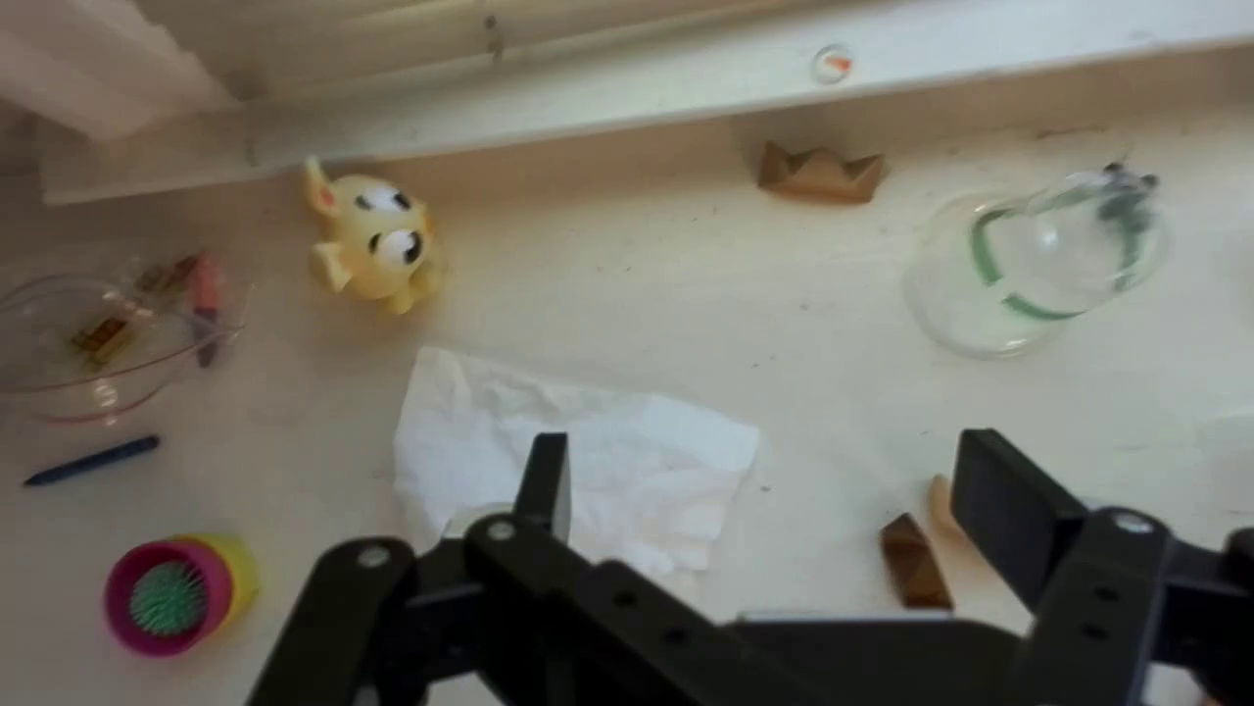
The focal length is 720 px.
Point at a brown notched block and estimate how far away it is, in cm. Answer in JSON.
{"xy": [811, 173], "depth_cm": 39.8}
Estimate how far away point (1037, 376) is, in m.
0.397
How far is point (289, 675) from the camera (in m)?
0.085
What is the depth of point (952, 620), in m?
0.096
